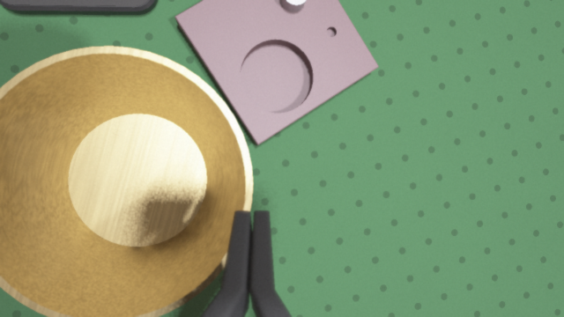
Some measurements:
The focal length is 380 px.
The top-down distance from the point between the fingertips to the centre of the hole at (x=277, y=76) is 6.8 centimeters.
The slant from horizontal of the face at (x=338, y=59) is 0°.
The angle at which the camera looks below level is 82°.
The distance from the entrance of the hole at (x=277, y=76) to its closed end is 0.9 centimeters.
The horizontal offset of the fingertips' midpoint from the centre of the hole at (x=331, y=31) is 10.1 centimeters.
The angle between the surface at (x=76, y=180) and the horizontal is 0°.
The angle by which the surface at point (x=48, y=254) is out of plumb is 23°.
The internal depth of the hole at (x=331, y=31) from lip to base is 0.4 centimeters.
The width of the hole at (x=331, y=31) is 0.6 centimeters.
